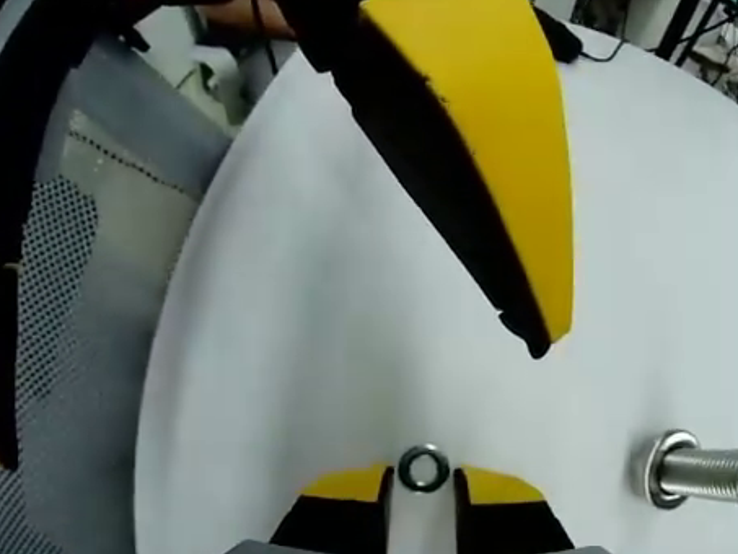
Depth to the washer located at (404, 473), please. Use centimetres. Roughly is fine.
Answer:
~11 centimetres
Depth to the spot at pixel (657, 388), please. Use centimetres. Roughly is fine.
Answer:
~11 centimetres
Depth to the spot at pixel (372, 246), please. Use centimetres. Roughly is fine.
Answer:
~15 centimetres
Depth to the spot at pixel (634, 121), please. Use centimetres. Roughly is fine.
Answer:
~18 centimetres
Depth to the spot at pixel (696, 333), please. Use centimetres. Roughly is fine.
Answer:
~11 centimetres
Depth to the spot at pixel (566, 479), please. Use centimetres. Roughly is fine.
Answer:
~10 centimetres
